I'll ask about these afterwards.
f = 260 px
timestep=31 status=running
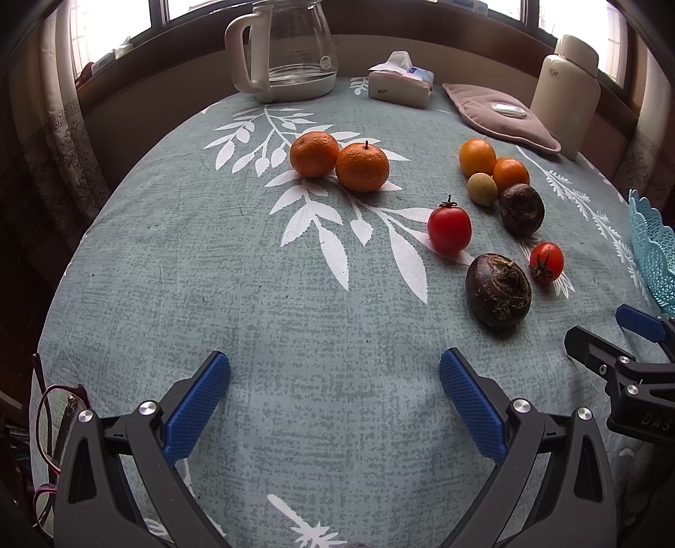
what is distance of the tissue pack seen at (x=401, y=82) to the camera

11.4 inches

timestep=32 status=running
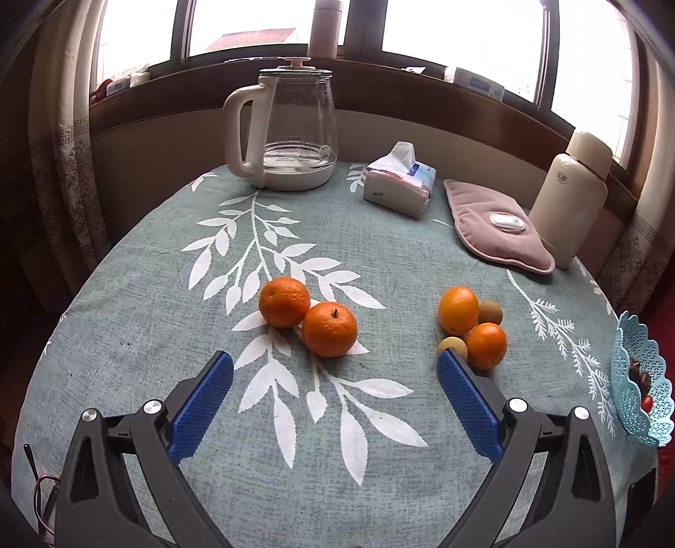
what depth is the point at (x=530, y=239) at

11.5 inches

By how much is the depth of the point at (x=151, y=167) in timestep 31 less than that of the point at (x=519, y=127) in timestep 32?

7.8 inches

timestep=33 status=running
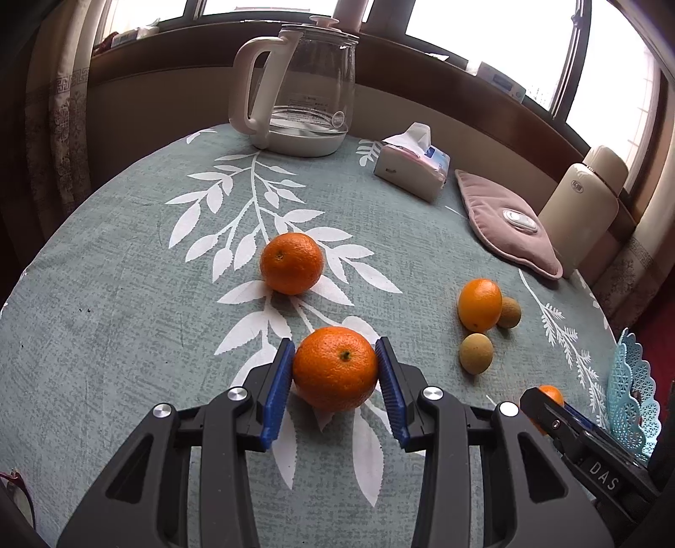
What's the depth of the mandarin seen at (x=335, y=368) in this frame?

3.9 inches

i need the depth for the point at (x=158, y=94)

15.7 inches

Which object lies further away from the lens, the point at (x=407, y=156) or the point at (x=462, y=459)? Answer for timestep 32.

The point at (x=407, y=156)

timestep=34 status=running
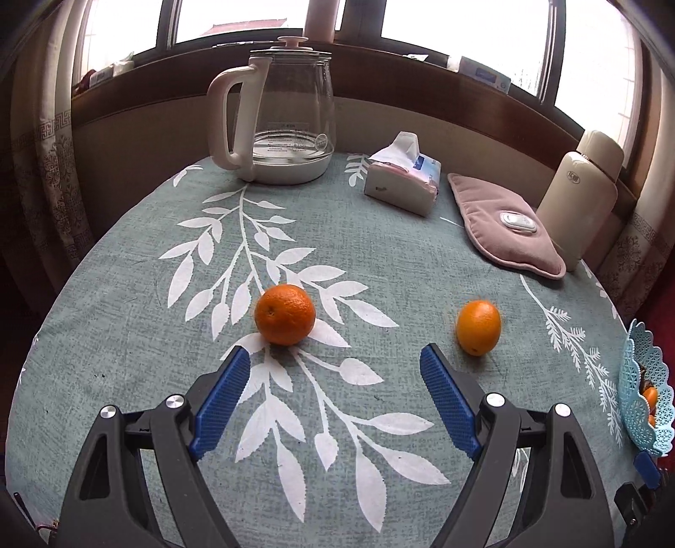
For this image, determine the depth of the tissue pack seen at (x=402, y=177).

11.8 inches

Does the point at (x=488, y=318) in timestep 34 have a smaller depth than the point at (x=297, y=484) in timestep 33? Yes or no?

No

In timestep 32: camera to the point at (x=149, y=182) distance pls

22.3 inches

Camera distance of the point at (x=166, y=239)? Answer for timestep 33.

6.4 inches

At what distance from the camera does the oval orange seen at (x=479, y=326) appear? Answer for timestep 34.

6.5 inches

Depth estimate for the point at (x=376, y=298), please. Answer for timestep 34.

8.2 inches

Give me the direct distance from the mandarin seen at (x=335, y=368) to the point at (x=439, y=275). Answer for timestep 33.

6.1 inches

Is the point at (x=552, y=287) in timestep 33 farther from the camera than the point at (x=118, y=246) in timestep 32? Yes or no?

Yes

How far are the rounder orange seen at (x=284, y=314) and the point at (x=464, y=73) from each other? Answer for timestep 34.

21.9 inches

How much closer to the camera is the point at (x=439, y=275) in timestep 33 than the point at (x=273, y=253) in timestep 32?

1.6 inches

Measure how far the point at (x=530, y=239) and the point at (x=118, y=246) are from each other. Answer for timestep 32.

21.2 inches

